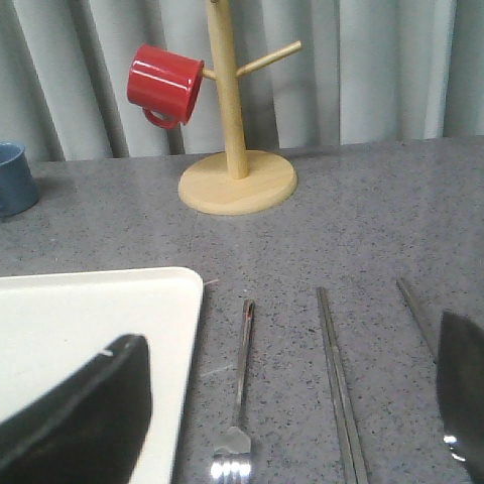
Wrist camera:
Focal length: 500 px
### What do the fingertips have to move, sideways, up/down and forward/back, to reach the fork at x=231, y=468?
a. 4cm left, 19cm down, 15cm forward b. 4cm left, 19cm up, 15cm forward c. 4cm right, 19cm up, 15cm forward d. 4cm right, 19cm down, 15cm forward
a

